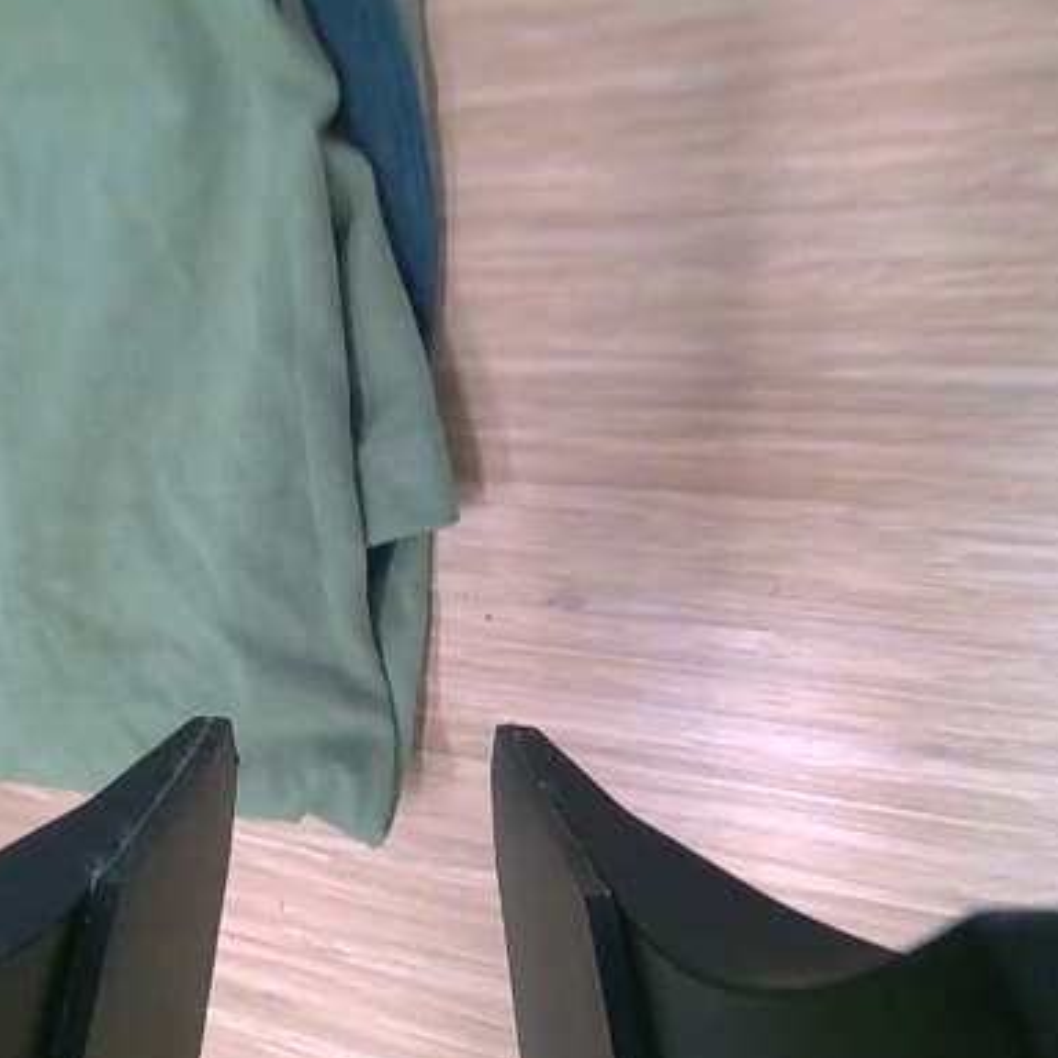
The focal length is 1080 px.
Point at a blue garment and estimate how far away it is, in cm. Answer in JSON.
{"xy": [351, 1], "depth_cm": 21.9}
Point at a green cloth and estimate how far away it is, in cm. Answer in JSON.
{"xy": [31, 249], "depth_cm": 24.2}
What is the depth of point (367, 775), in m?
0.255
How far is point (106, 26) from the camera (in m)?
0.222
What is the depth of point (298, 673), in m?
0.250
